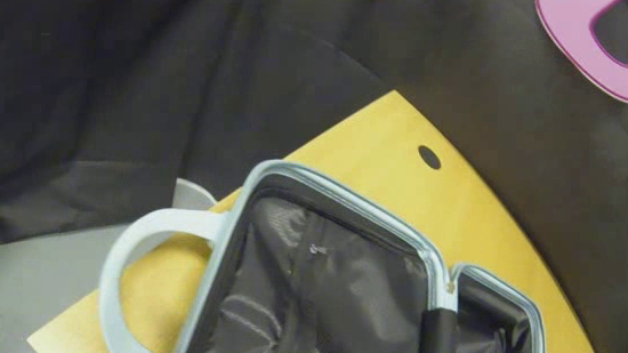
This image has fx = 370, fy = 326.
Quick sanity check: point [265, 265] more than 67 cm out from the camera?

no

Give me the depth of point [418, 152].

63.1 cm

Which would the camera see as farther away: point [55, 263] or point [225, 141]?

point [225, 141]

Which of these is closer to the viewer: point [389, 327] or point [461, 254]?

point [389, 327]

please estimate depth for point [69, 153]

66.3 cm

How far from point [389, 327] is point [55, 263]?

84.3 cm

What's the distance between point [69, 153] and point [418, 152]?

70.7 cm

